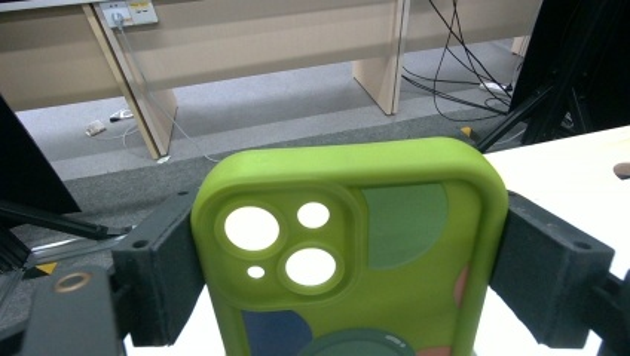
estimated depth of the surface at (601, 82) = 1131 millimetres.
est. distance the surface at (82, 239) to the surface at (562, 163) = 1415 millimetres.
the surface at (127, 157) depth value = 1568 millimetres.
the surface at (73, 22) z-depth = 1140 millimetres.
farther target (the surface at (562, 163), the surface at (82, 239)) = The surface at (82, 239).
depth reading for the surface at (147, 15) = 1173 millimetres.
